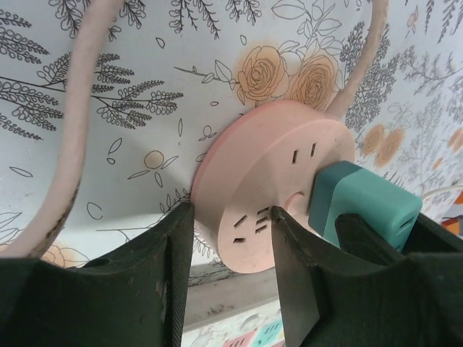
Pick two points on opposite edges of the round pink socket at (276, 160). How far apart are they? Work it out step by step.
Actual span ≈ 8.5 cm
Edge pixels: (216, 251), (312, 108)
Span in pixels = √((312 - 216)² + (251 - 108)²) = 172 px
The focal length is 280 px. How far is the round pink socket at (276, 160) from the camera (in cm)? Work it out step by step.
Distance from the camera = focal length · actual span / span in pixels = 280 · 8.5 / 172 = 13.8 cm
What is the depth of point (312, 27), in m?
0.140
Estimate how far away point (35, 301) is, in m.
0.037
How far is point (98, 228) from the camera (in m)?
0.129
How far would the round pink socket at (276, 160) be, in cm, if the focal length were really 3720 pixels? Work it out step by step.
Distance from the camera = focal length · actual span / span in pixels = 3720 · 8.5 / 172 = 183.8 cm
